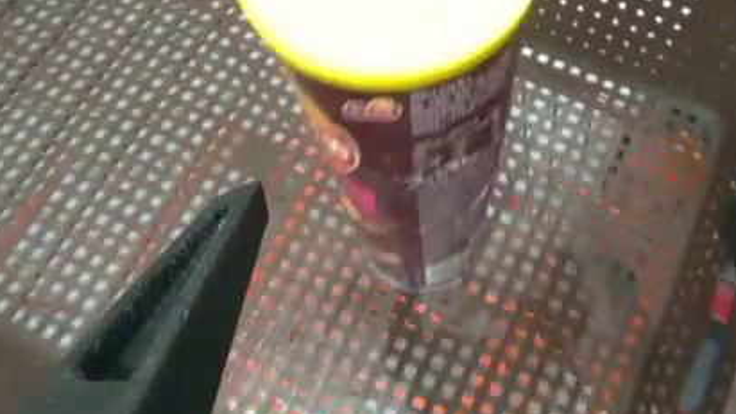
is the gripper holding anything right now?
no, it doesn't look like the gripper is holding anything.
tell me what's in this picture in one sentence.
a dark, tube-shaped container with a yellow-rimmed lid stands on a perforated surface with reddish light on it, and a black gripper finger is at the lower left.
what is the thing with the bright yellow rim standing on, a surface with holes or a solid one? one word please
holes
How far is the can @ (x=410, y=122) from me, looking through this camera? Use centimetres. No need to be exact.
15
